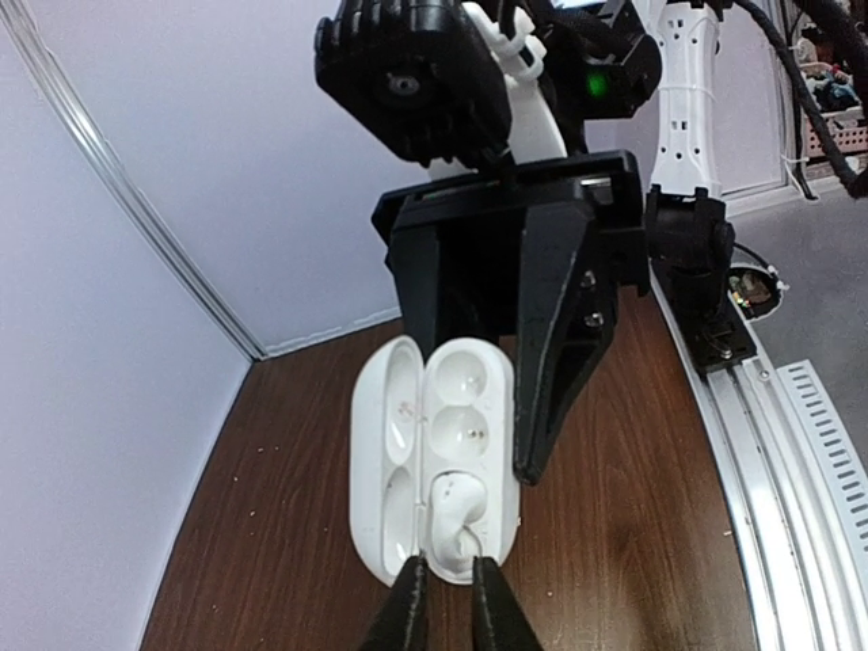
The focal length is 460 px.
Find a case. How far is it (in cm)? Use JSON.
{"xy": [431, 421], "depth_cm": 11.7}
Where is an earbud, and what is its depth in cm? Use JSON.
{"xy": [459, 495], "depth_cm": 10.7}
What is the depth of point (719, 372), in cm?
40.2
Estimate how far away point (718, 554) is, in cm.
28.8
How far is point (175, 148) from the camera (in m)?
0.61
